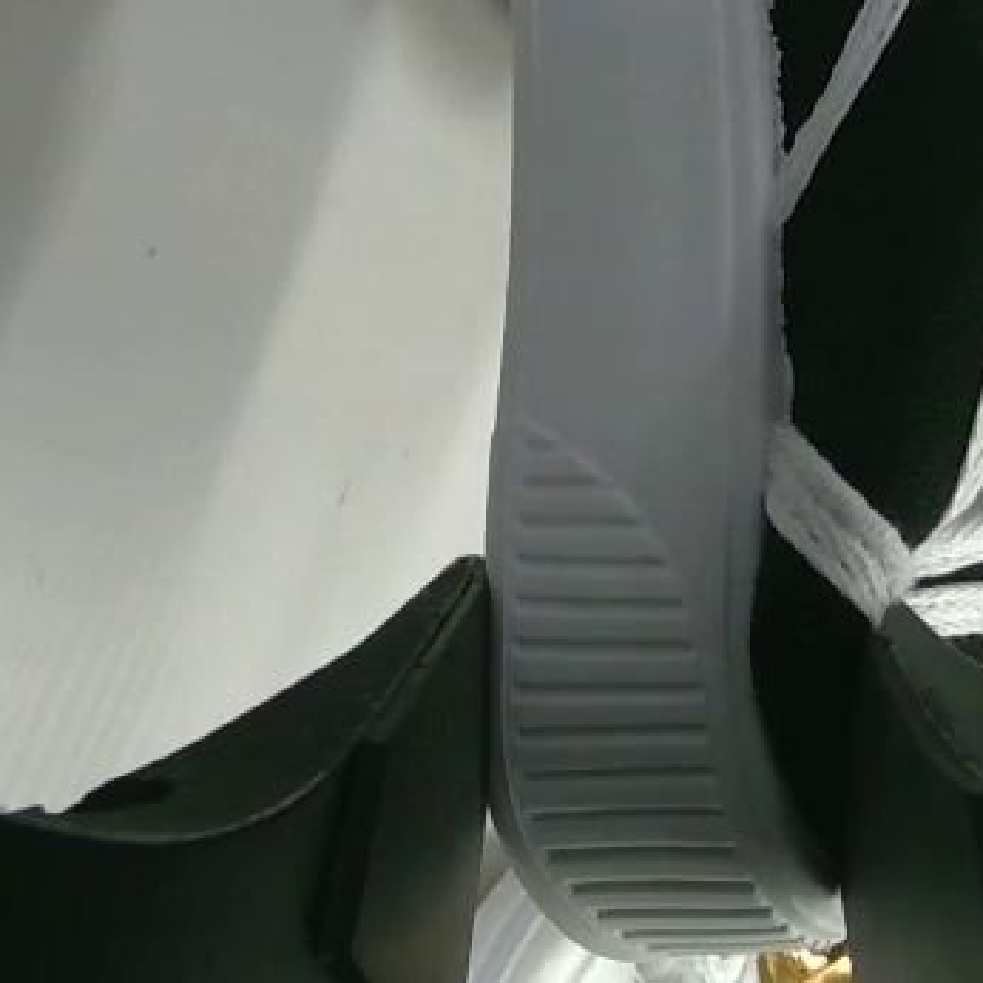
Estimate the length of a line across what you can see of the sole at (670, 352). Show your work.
True size ≈ 3.2 cm
Edge pixels: (504, 365), (779, 345)
Size in the image = sqrt((779 - 504)^2 + (365 - 345)^2) = 276 px
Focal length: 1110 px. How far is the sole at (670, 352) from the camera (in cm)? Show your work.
Depth = focal length * true size / size in the image = 1110 * 3.2 / 276 = 12.9 cm
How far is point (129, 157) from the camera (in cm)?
22.7
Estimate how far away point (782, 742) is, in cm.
12.5
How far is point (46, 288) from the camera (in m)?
0.215
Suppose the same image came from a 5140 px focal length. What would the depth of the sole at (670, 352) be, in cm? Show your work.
Depth = focal length * true size / size in the image = 5140 * 3.2 / 276 = 59.6 cm
